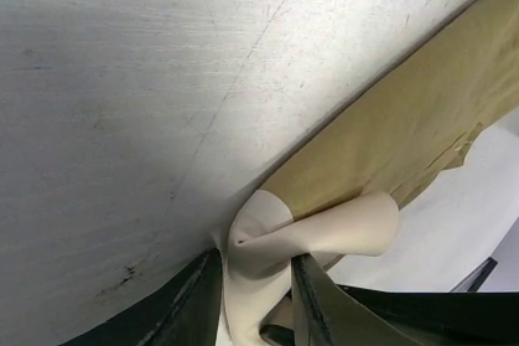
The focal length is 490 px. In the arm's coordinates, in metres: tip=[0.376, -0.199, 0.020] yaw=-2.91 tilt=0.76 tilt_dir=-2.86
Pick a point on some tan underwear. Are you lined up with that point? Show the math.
Tan underwear: at (472, 72)
Spot straight below the gripper: (254, 257)
Offset right in the picture ≈ 0.104 m
Offset up in the picture ≈ 0.021 m
Picture right, in the arm's axes = (cos(yaw), sin(yaw)) = (cos(-2.91), sin(-2.91)) = (-0.973, -0.230)
Picture up, in the arm's axes = (-sin(yaw), cos(yaw)) = (0.230, -0.973)
Move = offset right × picture right + offset up × picture up = 0.104 × (-0.973, -0.230) + 0.021 × (0.230, -0.973) = (-0.096, -0.044) m
Goal = tip + move = (0.376, -0.199) + (-0.096, -0.044) = (0.280, -0.243) m
Length of the move = √((-0.096)² + (-0.044)²) = 0.106 m
Lined up (within 0.02 m)? 0.106 ≥ 0.02, so no
